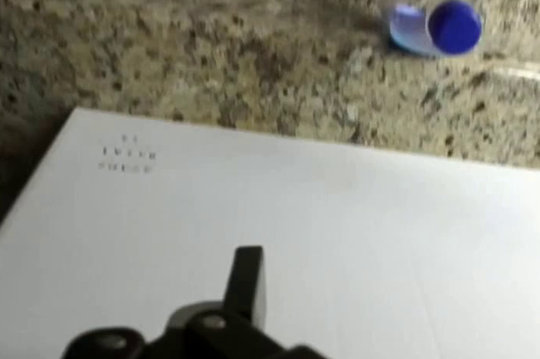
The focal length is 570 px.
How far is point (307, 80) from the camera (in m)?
0.43
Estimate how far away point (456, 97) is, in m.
0.44
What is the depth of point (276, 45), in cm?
41.1
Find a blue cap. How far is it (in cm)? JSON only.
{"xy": [455, 22], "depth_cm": 34.4}
